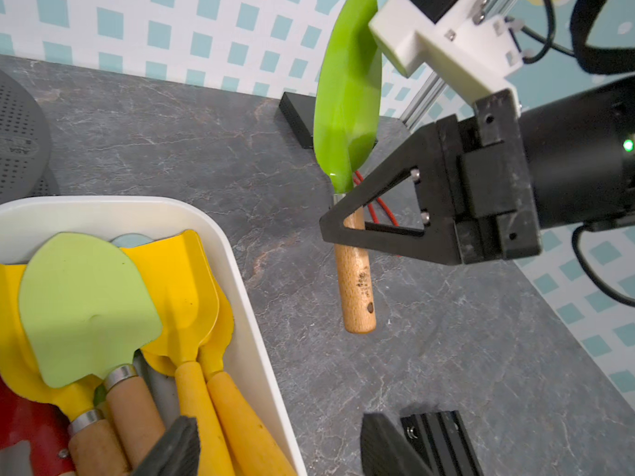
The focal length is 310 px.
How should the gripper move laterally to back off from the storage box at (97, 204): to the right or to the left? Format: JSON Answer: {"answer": "right"}
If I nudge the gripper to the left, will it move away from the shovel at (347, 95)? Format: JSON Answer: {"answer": true}
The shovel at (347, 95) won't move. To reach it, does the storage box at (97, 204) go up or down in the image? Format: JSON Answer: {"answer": "up"}
